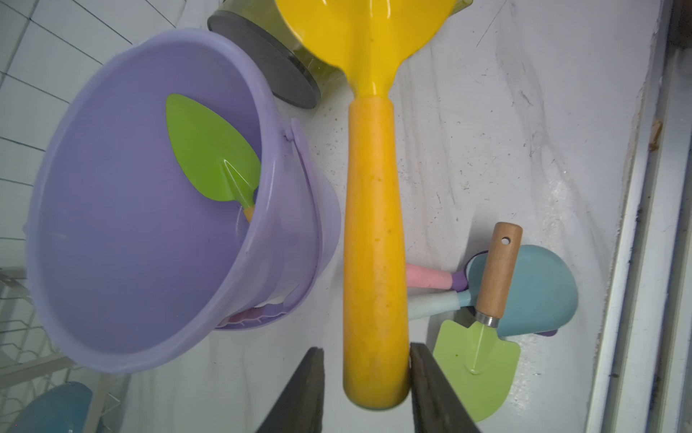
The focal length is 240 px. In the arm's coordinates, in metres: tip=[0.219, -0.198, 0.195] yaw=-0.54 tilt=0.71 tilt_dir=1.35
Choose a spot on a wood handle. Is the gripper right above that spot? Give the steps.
Wood handle: pixel (505, 242)
Spot straight below the gripper: (358, 355)
Gap right in the picture ≈ 0.097 m
Gap up in the picture ≈ 0.054 m
Picture right, in the arm's axes = (cos(yaw), sin(yaw)) = (cos(-0.54), sin(-0.54)) = (0.858, -0.514)
Picture up, in the arm's axes = (-sin(yaw), cos(yaw)) = (0.514, 0.858)
Move = gap right * picture right + gap up * picture up = 0.097 * (0.858, -0.514) + 0.054 * (0.514, 0.858) = (0.111, -0.004) m
New position = tip + move = (0.219, -0.198) + (0.111, -0.004) = (0.330, -0.202) m
Length of the move = sqrt(0.111^2 + (-0.004)^2) = 0.111 m
Lined up (within 0.02 m)? 0.111 >= 0.02, so no
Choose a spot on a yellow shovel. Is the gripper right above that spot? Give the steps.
Yellow shovel: pixel (361, 35)
Spot straight below the gripper: (358, 355)
Gap right in the picture ≈ 0.006 m
Gap up in the picture ≈ 0.122 m
Picture right, in the arm's axes = (cos(yaw), sin(yaw)) = (cos(-0.54), sin(-0.54)) = (0.858, -0.514)
Picture up, in the arm's axes = (-sin(yaw), cos(yaw)) = (0.514, 0.858)
Move = gap right * picture right + gap up * picture up = 0.006 * (0.858, -0.514) + 0.122 * (0.514, 0.858) = (0.068, 0.102) m
New position = tip + move = (0.219, -0.198) + (0.068, 0.102) = (0.287, -0.096) m
Length of the move = sqrt(0.068^2 + 0.102^2) = 0.123 m
Lined up (within 0.02 m)? 0.123 >= 0.02, so no
